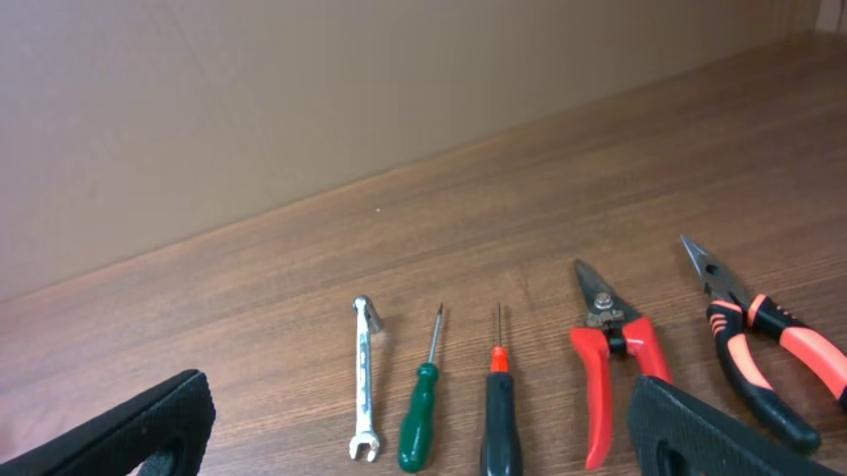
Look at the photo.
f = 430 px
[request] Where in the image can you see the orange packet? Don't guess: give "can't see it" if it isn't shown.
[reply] can't see it
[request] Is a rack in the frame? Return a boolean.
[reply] False
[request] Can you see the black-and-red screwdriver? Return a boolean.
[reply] True
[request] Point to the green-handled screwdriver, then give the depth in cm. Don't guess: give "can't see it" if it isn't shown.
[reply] (424, 397), 28.0 cm
